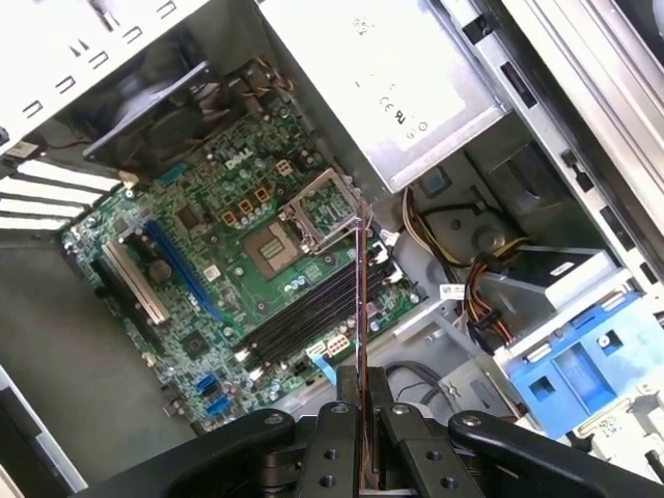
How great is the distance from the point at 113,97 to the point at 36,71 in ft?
0.746

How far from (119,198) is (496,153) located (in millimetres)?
327

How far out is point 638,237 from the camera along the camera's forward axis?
212 mm

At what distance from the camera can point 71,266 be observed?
375 millimetres

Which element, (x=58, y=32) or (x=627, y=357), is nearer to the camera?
(x=627, y=357)

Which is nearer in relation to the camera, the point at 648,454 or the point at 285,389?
the point at 648,454

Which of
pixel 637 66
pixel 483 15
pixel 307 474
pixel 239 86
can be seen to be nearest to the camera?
pixel 307 474

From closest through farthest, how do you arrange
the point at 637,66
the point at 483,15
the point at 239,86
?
the point at 483,15 < the point at 239,86 < the point at 637,66

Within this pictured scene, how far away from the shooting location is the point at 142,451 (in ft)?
1.025

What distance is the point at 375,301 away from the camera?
370mm

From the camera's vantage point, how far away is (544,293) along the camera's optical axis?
225 mm

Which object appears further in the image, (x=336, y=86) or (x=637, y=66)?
(x=637, y=66)

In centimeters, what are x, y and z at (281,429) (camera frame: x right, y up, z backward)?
(-1.3, -4.5, -10.3)

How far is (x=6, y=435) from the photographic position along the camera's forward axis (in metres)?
0.218

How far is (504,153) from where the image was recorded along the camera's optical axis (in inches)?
11.15

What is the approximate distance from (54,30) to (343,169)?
29.8 centimetres

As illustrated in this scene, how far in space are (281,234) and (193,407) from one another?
0.181 meters

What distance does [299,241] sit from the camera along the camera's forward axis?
0.370 meters

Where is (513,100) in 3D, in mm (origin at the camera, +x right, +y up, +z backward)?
(95, 81, -214)

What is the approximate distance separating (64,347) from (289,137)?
249mm

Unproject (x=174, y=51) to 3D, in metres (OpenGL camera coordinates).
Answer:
(-0.090, 0.115, -0.231)

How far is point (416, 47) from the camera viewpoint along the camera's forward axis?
22.2cm

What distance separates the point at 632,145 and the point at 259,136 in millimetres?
273
